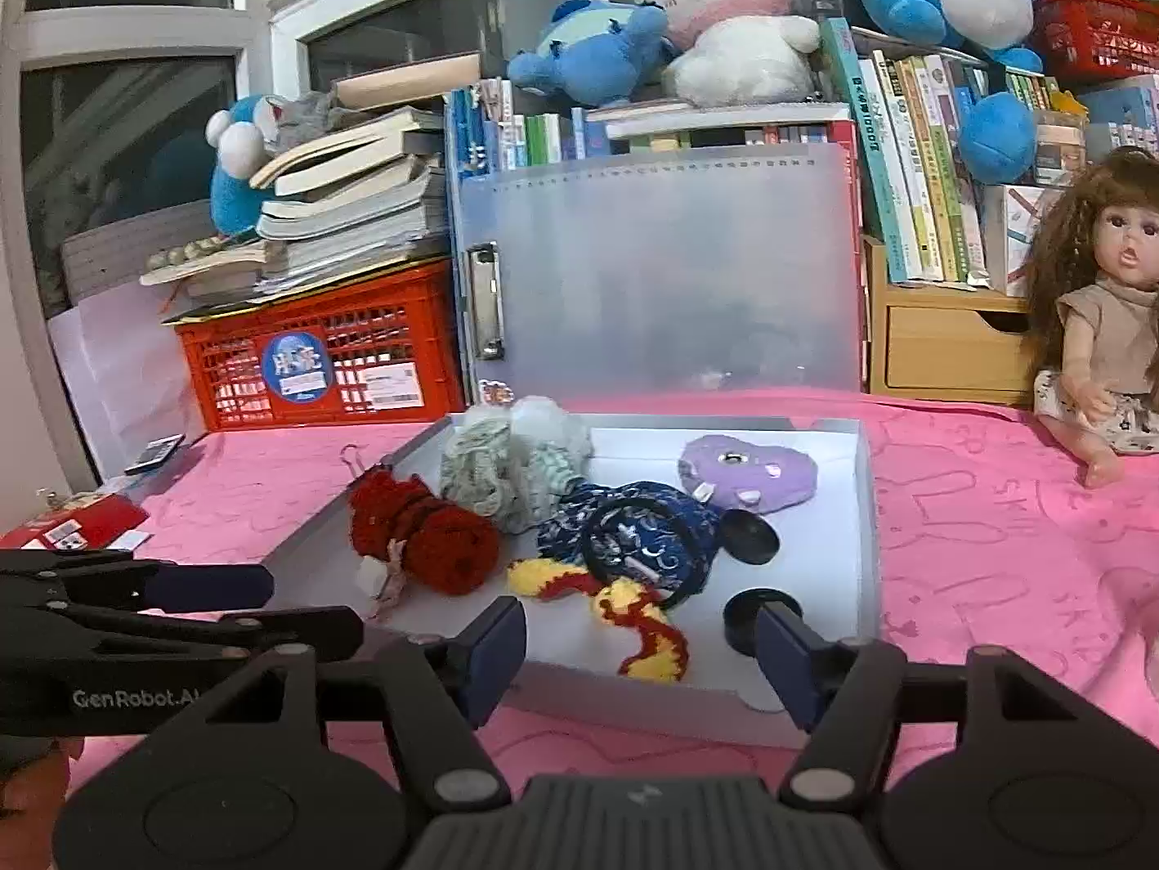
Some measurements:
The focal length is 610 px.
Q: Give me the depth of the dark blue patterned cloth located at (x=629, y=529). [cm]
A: 28 cm.
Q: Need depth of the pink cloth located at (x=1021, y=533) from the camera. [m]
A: 0.30 m.
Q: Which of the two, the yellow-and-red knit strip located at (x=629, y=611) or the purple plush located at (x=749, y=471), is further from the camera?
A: The purple plush.
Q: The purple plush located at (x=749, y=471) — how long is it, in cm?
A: 8 cm.
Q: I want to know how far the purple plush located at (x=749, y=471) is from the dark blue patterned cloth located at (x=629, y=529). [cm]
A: 8 cm.
